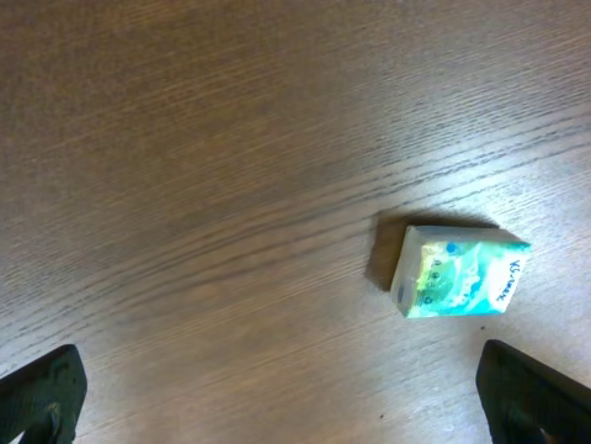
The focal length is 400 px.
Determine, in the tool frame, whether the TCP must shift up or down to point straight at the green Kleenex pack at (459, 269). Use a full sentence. For pointing at the green Kleenex pack at (459, 269), the required vertical shift in gripper coordinates is down.
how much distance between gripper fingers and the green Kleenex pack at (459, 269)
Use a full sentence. Measured from the fingertips, the green Kleenex pack at (459, 269) is 6.7 inches away.
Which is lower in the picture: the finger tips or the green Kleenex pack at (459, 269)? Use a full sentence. The finger tips are lower in the picture.
